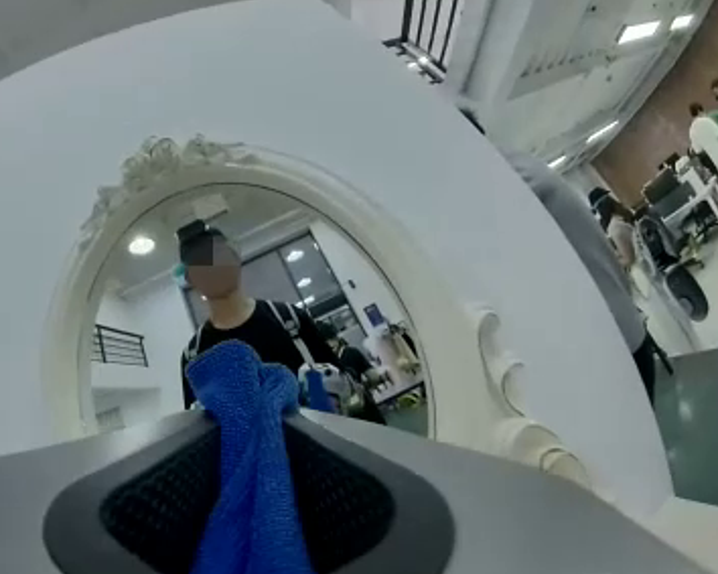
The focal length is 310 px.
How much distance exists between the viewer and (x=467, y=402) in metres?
0.35

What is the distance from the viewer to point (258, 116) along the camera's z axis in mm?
472

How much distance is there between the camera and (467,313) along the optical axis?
1.205 feet

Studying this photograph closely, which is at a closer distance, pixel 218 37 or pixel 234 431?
pixel 234 431

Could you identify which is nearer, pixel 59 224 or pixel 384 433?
pixel 384 433

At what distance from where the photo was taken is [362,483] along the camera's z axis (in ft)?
0.23

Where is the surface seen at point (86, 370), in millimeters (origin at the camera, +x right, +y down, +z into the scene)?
(-396, 143, 338)

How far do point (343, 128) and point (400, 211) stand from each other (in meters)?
0.18

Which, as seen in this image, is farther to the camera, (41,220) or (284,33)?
(284,33)

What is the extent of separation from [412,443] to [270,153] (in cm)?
41.6

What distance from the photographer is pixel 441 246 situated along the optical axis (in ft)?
1.39

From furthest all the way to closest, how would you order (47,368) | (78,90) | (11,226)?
(78,90) > (11,226) > (47,368)

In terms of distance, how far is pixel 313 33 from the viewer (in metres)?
0.57

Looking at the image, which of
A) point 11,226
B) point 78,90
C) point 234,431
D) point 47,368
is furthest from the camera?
point 78,90

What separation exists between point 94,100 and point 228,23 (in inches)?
15.98

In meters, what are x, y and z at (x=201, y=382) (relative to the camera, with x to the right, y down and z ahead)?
(-0.053, 0.035, 0.097)

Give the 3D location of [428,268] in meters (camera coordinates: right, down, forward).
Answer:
(0.084, -0.021, 0.381)

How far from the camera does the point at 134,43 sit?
21.28 inches

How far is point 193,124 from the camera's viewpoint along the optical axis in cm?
45.6

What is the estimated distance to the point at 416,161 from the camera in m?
0.47

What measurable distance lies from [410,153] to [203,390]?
473 millimetres

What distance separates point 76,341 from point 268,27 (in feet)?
2.62

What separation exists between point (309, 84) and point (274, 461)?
0.61 metres
